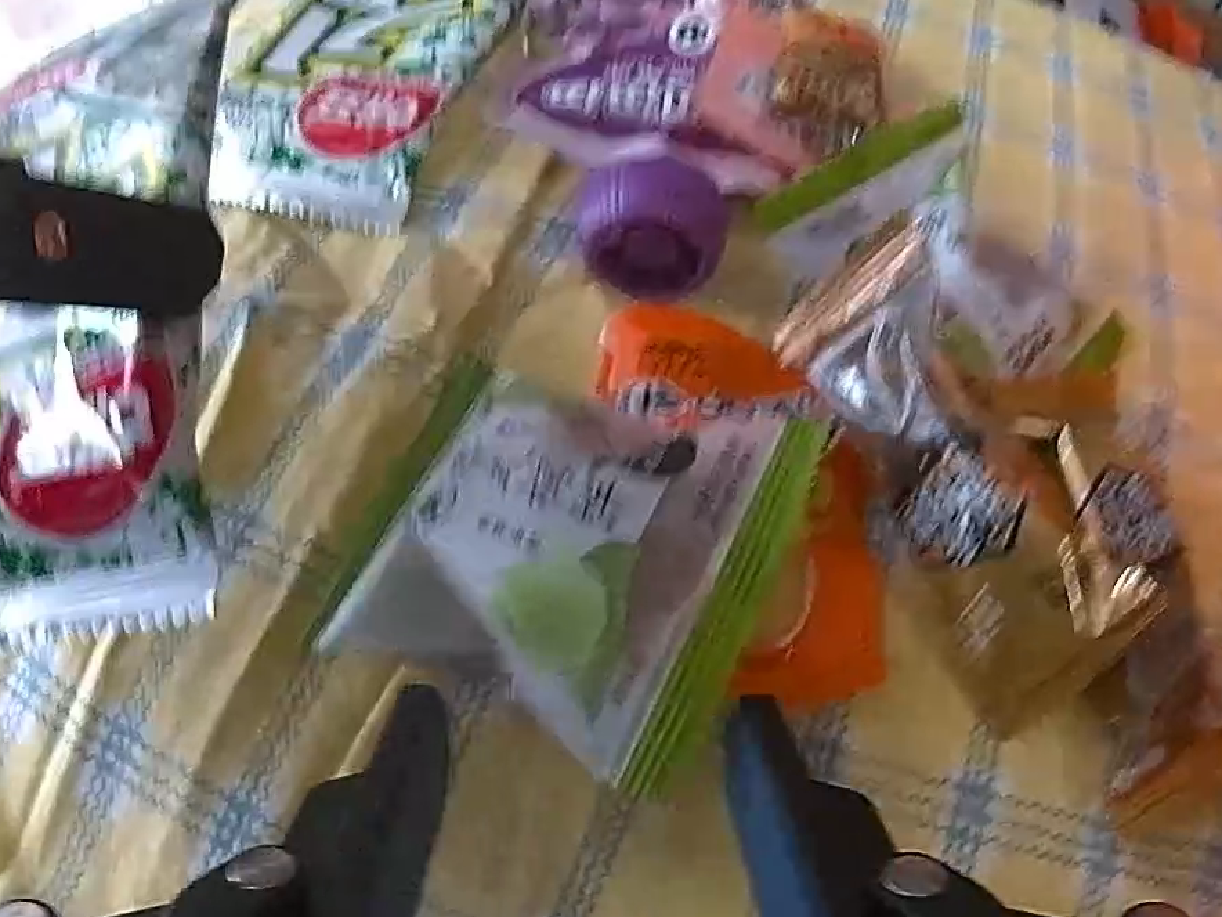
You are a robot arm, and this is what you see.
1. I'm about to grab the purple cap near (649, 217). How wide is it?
Maybe 3.0 centimeters.
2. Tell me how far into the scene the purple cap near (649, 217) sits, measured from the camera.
15.9 centimeters.
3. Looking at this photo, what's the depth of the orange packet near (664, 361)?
Looks like 16.2 centimeters.
